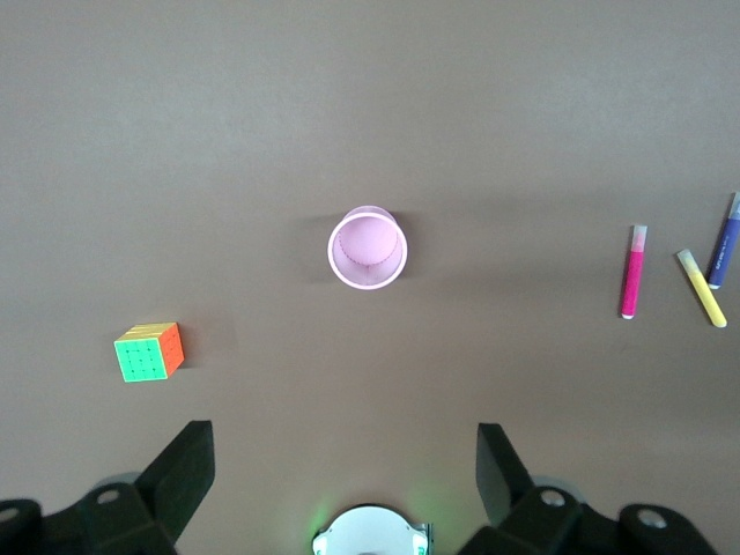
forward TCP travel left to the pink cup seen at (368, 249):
44.0 cm
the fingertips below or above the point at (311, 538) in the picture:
above
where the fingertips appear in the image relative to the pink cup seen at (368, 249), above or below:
below
